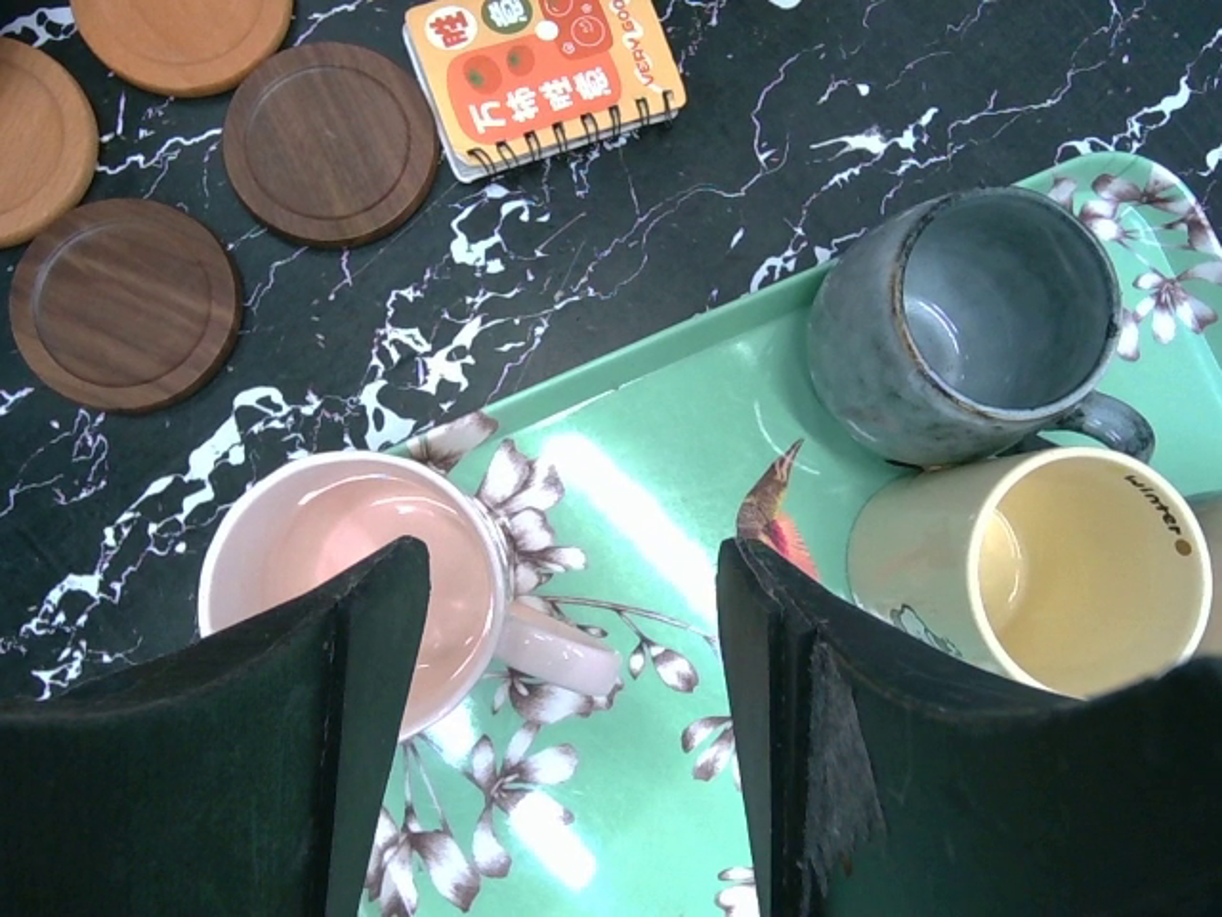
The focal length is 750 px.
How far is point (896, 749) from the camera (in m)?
0.064
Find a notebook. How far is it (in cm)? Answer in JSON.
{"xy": [527, 81], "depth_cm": 31.9}
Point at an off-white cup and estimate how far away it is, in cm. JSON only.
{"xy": [1054, 564], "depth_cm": 29.7}
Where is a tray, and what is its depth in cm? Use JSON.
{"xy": [548, 801], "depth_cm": 30.3}
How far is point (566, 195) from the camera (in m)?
0.329
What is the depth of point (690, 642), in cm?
31.2
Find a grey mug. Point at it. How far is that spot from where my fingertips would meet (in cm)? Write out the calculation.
Where the fingertips would meet: pixel (571, 550), depth ≈ 14.9 cm
Grey mug: pixel (965, 325), depth ≈ 31.6 cm
Ahead = object depth − fingertip depth = 31.6 − 14.9 = 16.7 cm
Right of the fingertips ≈ 15.7 cm
Down from the fingertips ≈ -7.6 cm
Total distance = √(ahead² + right² + down²) = √(16.7² + 15.7² + (-7.6)²) = 24.1 cm
